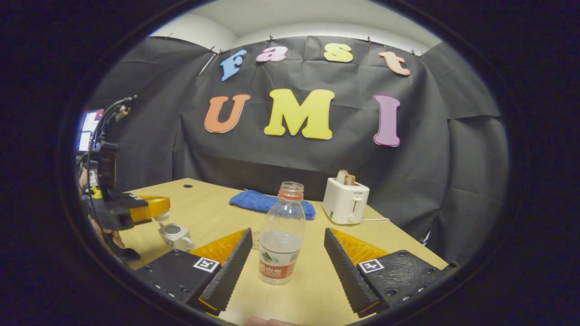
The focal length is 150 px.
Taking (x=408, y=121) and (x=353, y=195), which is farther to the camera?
(x=408, y=121)

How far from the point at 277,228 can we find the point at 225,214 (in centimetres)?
38.3

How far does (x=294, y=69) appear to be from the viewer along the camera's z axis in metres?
0.752

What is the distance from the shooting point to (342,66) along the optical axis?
68.1cm

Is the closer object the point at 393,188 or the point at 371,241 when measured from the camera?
the point at 371,241

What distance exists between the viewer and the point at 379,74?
0.611m

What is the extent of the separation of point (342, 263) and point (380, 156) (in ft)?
2.296

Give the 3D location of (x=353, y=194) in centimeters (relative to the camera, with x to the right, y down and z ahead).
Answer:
(21.4, 10.9, 46.9)

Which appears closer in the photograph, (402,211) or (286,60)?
(402,211)

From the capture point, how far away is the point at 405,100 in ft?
1.787

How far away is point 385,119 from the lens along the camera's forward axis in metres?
0.589

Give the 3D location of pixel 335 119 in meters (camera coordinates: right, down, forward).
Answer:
(0.226, -0.276, 0.692)

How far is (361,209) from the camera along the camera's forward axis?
1.553ft

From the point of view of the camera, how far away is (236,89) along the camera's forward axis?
0.867 metres

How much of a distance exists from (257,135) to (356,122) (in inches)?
21.52

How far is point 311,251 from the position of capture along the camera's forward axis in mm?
311

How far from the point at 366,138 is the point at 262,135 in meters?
0.559
